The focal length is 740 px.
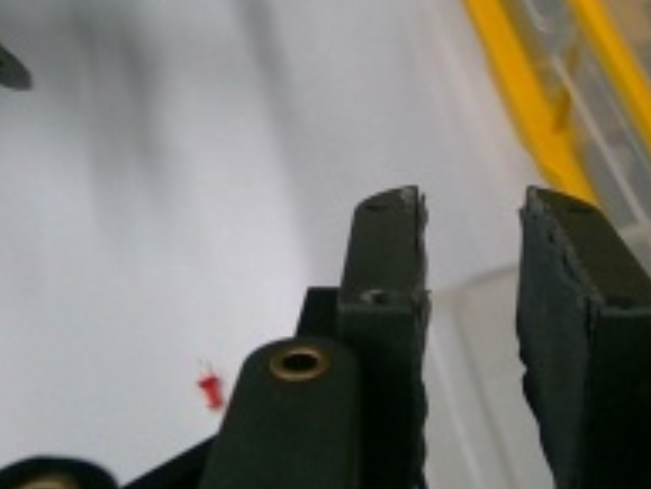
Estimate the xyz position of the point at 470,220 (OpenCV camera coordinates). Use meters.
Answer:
(0.072, -0.012, 0.356)

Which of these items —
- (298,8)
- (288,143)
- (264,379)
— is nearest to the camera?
(264,379)

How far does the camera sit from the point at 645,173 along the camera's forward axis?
0.791 ft

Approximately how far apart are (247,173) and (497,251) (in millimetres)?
135

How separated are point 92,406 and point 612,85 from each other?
0.262 m

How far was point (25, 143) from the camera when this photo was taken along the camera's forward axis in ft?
1.370

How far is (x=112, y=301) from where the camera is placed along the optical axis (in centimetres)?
36.8

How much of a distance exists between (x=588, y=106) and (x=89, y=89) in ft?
0.937

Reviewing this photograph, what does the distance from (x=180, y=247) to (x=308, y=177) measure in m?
0.073

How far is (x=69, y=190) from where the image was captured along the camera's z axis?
1.311 ft

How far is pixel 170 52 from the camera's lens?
43.1 centimetres

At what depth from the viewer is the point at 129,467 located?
33.3cm

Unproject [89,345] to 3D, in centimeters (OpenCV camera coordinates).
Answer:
(-10.9, 4.7, 36.0)

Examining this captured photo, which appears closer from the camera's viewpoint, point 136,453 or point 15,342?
point 136,453

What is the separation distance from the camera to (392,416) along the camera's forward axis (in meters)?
0.080

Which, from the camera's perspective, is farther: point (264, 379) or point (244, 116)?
point (244, 116)

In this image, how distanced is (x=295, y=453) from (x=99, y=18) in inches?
17.27

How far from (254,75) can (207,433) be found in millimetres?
196

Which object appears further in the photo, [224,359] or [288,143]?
[288,143]

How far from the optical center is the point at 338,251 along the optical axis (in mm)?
360

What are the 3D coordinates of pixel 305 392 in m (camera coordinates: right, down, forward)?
(-0.002, 0.013, 0.068)

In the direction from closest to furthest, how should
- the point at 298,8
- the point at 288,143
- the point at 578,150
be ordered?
the point at 578,150 → the point at 288,143 → the point at 298,8

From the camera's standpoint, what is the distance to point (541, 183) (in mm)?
359
